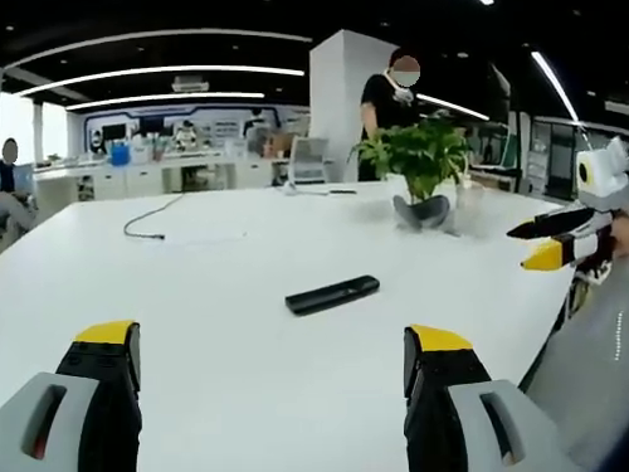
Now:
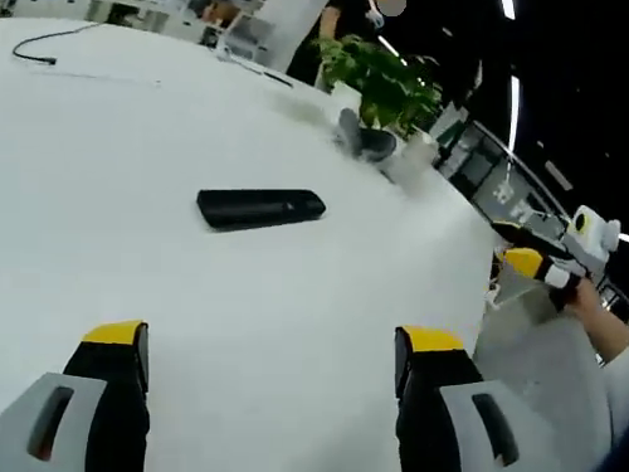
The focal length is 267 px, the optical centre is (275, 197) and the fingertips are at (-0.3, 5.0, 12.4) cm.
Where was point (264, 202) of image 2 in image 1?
[332, 292]
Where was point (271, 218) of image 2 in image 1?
[338, 300]
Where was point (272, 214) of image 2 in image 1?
[340, 298]
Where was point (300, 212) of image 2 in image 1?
[359, 290]
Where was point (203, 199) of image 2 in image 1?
[288, 301]
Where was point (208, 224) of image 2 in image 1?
[294, 314]
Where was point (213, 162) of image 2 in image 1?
[298, 274]
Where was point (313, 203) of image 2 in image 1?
[370, 283]
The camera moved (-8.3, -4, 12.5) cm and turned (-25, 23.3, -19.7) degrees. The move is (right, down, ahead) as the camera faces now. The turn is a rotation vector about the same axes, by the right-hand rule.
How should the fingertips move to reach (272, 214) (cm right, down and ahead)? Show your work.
Same point in image 1: (340, 298)
Lens distortion: small
Corrected for the turn = (340, 298) rotated by (25, -23.3, 19.7) degrees = (214, 174)
Shift in x = 214 - 272 = -58 px
Pixels from centre = 214 - 275 = -61 px
Depth = (focal length * move right - pixels from centre * move ahead) / shift = (267 * (-8.3) - (-61) * 12.5) / (-58) = (-2216.1 - (-762.5)) / (-58) = -1453.6 / (-58) = 25.1 cm
Right of the camera = (x - centre x) * depth / focal length = (272 - 275) * 25.1 / 267 = -0.3 cm
Down from the camera = (y - centre y) * depth / focal length = (214 - 197) * 25.1 / 267 = 1.6 cm
From the fingertips = (right, down, depth) - fingertips = (-0.3, 1.6, 25.1) - (-0.3, 5.0, 12.4) = (0.0, -3.4, 12.7) cm
Between the fingers? no
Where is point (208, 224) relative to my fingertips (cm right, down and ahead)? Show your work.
Same point in image 1: (294, 314)
Lens distortion: too large to triangulate
Depth: about 21.5 cm
Right of the camera: about -5.6 cm
Down from the camera: about 2.3 cm
From the fingertips = (right, down, depth) - fingertips = (-5.6, 2.3, 21.5) - (-0.3, 5.0, 12.4) = (-5.3, -2.7, 9.1) cm
Between the fingers? no
